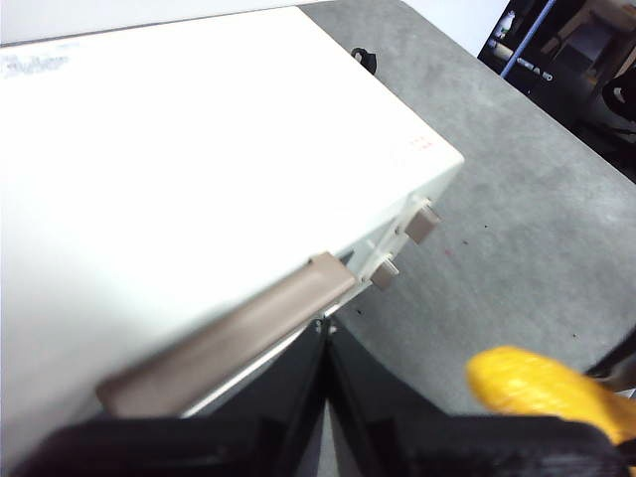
Question: Compute the distance from the fingertips to the handle at (229, 338). In cm, please.
Answer: Distance is 10.0 cm.

